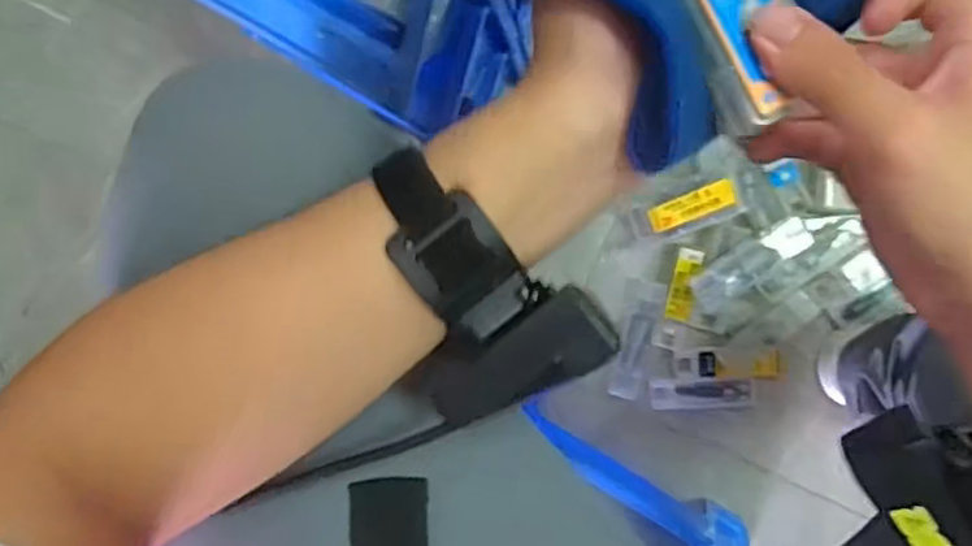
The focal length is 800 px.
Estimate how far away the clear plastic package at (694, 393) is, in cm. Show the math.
Opposite edges: (649, 393), (752, 393)
Actual size ≈ 10.3 cm
Size in the image = 752 - 649 = 103 px
Depth = focal length * actual size / size in the image = 800 * 10.3 / 103 = 80.0 cm
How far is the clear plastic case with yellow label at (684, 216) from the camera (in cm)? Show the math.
Opposite edges: (612, 238), (737, 191)
Actual size ≈ 12.7 cm
Size in the image = sqrt((737 - 612)^2 + (238 - 191)^2) = 134 px
Depth = focal length * actual size / size in the image = 800 * 12.7 / 134 = 75.8 cm
